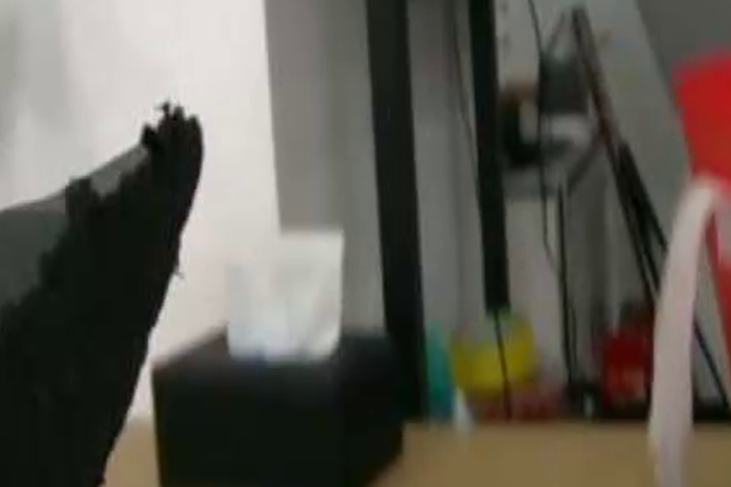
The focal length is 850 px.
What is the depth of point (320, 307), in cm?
80.0
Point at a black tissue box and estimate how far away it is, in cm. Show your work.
Position in the image: (291, 434)
Opposite edges: (155, 422), (401, 422)
Span in the image = 401 - 155 = 246 px
Actual span ≈ 22.7 cm
Distance from the camera = focal length × actual span / span in the image = 850 × 22.7 / 246 = 78.4 cm
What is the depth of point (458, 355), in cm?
113.2
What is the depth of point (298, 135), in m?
0.974
